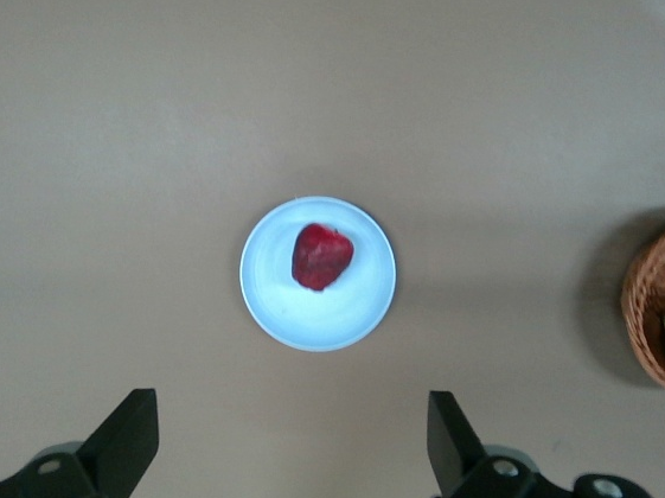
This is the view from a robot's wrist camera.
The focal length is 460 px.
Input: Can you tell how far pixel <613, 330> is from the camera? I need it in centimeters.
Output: 63.3 centimeters
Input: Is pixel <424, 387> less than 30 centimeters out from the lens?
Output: no
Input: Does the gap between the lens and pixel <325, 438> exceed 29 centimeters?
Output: yes
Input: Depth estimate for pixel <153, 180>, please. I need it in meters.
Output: 0.592 meters
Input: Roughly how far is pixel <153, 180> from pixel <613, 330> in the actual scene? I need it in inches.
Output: 25.6 inches
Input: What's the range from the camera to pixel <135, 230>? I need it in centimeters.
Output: 60.1 centimeters
